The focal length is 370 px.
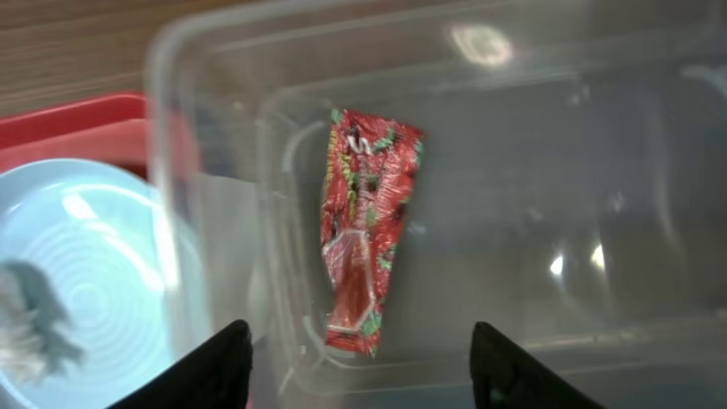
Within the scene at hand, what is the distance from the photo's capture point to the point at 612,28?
0.676 ft

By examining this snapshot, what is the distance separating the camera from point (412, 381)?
0.22 m

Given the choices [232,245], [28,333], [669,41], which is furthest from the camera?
[28,333]

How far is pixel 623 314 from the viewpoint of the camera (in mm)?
215

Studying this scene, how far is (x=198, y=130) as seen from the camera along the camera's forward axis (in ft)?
0.47

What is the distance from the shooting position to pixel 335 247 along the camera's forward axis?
20.5 centimetres

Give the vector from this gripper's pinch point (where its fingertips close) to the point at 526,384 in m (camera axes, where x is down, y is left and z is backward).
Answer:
(-0.003, -0.029, 0.031)

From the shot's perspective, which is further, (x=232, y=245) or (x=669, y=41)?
(x=669, y=41)

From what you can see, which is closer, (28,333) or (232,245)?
(232,245)

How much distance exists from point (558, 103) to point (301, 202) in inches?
6.54

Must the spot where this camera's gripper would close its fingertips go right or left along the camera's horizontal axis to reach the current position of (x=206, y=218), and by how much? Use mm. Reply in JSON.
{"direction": "left", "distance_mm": 61}

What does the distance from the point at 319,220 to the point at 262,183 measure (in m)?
0.04

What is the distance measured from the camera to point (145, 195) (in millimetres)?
219

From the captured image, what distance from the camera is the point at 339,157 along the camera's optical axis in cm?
20.1

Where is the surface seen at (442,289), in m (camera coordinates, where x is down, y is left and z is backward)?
(0.052, -0.050, -0.223)

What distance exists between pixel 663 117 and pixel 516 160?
0.291 feet

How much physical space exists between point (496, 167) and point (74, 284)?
27.7 centimetres

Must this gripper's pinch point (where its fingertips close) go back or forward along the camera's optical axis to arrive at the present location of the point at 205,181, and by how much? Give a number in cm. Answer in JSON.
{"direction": "forward", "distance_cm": 5.4}

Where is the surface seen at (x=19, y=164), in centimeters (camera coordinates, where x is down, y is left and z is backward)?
(-2.6, 22.4, -24.0)

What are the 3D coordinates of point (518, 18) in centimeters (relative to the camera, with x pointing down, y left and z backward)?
(-9.2, -7.9, -18.3)

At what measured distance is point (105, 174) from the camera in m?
0.22

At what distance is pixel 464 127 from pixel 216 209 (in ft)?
0.49

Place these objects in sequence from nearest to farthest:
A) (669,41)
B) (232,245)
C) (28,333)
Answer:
(232,245) < (669,41) < (28,333)

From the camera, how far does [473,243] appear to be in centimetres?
22.2

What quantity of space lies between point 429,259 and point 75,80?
0.26 m

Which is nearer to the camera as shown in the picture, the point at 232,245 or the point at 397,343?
the point at 232,245

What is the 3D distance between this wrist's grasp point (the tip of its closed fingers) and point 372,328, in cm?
11.6
